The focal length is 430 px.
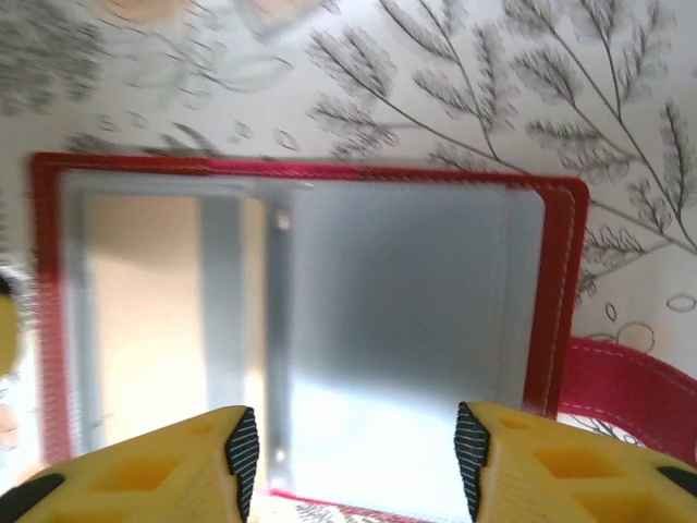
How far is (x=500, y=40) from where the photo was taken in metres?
0.105

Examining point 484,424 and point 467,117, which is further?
point 467,117

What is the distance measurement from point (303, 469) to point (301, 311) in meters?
0.054

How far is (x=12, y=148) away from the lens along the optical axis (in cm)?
13.7

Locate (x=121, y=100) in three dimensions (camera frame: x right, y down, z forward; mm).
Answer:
(-69, -48, 127)

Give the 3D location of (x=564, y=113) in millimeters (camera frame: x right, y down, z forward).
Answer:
(53, -37, 105)

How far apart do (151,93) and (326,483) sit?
0.130m

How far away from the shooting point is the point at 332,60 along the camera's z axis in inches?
4.46

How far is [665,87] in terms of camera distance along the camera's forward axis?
100 mm

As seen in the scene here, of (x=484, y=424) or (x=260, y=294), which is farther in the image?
(x=260, y=294)

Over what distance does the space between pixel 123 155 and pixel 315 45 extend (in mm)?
67

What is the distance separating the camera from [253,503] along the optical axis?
0.140 metres

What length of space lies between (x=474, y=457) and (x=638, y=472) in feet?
0.095

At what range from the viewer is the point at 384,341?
115 millimetres

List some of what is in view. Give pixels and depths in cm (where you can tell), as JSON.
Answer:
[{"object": "clear sleeves", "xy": [468, 283]}, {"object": "table", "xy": [637, 289], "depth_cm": 10.8}]

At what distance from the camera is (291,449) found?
128 mm

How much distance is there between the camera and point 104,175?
127 millimetres

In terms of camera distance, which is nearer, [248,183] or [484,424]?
[484,424]
